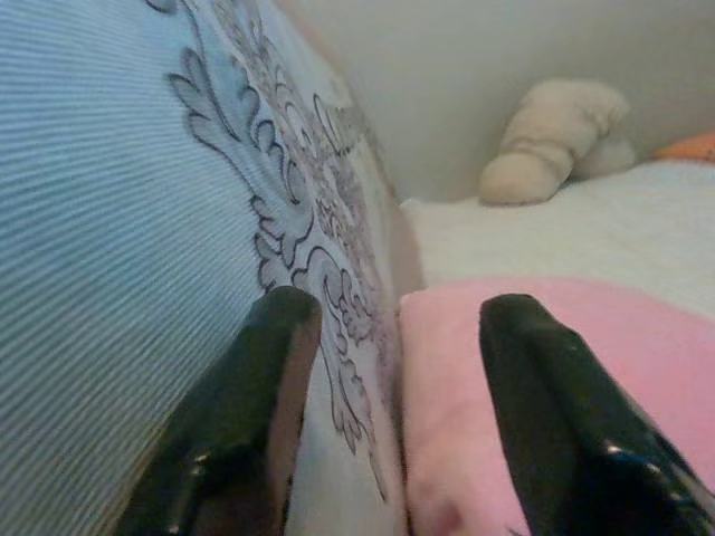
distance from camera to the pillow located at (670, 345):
10.8 in.
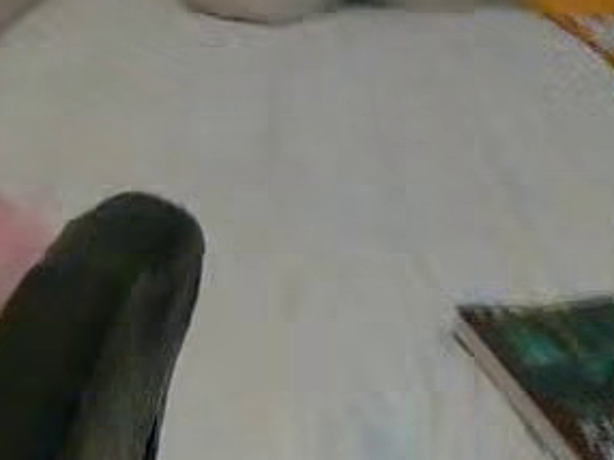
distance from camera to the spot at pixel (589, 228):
26.2 in.
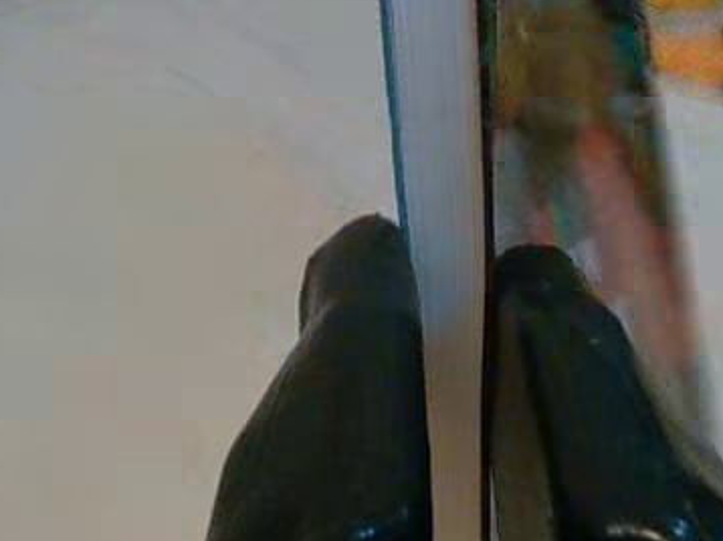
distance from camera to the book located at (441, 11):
3.1 in.
